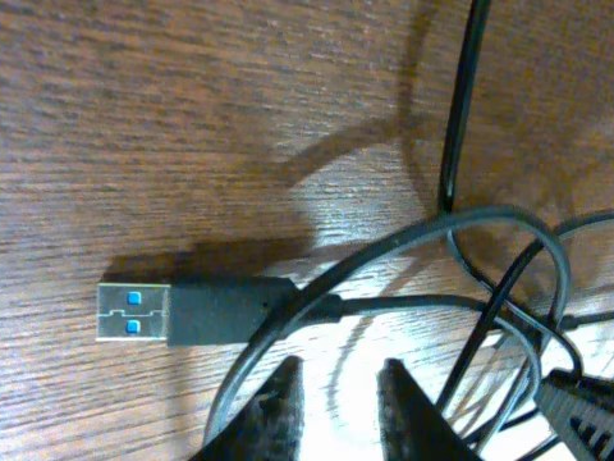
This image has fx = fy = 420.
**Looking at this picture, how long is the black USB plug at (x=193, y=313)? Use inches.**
1.5 inches.

